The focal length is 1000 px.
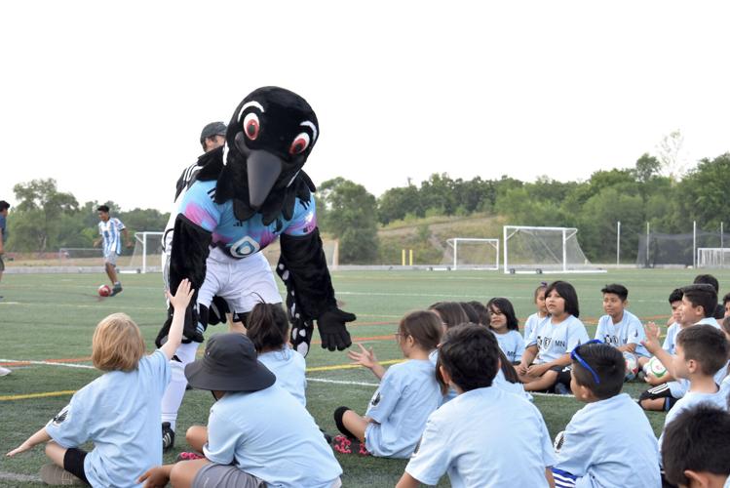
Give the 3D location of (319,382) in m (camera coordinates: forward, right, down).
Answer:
(8.43, -0.39, 1.16)

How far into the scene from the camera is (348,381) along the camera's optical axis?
8.50m

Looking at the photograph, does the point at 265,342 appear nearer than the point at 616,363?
No

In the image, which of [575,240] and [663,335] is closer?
[663,335]

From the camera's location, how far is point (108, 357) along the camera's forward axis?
4527 millimetres

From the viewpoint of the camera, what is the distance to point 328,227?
60124 millimetres

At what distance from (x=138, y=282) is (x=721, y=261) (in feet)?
117

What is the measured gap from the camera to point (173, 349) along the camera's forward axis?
5144mm

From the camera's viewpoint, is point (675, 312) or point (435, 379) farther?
point (675, 312)

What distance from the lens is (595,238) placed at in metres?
67.6

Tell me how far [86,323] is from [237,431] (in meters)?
10.8

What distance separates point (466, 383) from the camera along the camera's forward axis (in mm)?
3778

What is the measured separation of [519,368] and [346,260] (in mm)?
50624

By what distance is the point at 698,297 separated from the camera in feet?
23.5

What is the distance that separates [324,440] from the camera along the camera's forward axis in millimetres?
4148

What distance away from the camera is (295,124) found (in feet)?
19.0

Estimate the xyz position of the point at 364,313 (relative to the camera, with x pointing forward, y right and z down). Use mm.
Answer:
(16359, -16, 1141)

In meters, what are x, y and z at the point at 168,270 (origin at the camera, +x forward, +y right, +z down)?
(6.05, -1.19, 0.16)

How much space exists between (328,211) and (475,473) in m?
58.0

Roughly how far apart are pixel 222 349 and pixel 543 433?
1.33 metres

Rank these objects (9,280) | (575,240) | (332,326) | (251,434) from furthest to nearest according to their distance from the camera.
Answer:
(575,240) > (9,280) > (332,326) > (251,434)

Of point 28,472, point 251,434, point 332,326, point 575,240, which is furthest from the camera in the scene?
point 575,240

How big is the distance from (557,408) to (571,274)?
31.7m
